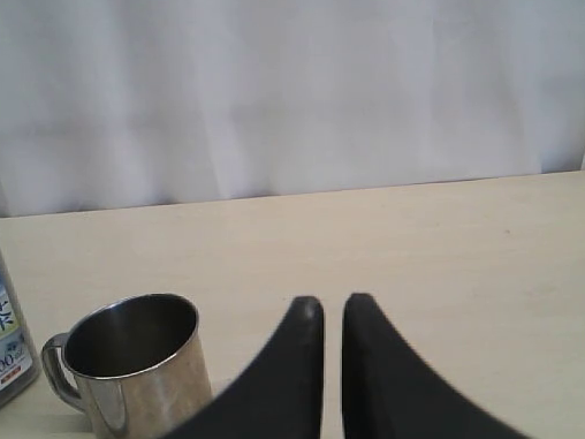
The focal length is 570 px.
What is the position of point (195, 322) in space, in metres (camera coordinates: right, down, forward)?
(-0.062, 0.065, 0.368)

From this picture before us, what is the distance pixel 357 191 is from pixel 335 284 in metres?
0.21

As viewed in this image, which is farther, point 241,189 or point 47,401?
point 241,189

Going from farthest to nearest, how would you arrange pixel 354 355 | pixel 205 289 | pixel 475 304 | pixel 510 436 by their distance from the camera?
pixel 205 289 → pixel 475 304 → pixel 354 355 → pixel 510 436

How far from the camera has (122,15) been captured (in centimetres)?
62.6

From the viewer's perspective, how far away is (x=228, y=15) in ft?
2.03

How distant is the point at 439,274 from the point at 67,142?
472mm

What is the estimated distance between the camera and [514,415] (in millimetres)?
368

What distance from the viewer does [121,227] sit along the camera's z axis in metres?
0.69

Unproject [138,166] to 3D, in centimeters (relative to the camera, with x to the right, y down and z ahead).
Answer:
(-19.1, -6.6, 71.6)

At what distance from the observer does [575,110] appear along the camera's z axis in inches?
26.12

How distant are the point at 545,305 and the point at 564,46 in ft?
1.07

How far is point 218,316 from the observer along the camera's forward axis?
50.2cm

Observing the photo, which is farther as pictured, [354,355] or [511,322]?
[511,322]

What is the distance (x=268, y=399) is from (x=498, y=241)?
20.89 inches

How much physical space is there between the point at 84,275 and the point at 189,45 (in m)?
0.27

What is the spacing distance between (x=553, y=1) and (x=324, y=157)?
0.30 meters

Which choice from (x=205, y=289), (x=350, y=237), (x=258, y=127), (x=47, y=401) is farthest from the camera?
(x=258, y=127)

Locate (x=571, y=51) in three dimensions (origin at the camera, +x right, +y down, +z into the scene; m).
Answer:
(0.315, -0.190, 0.631)

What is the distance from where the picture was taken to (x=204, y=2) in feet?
2.02

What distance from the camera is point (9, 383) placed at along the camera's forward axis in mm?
428

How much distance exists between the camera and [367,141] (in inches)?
26.66
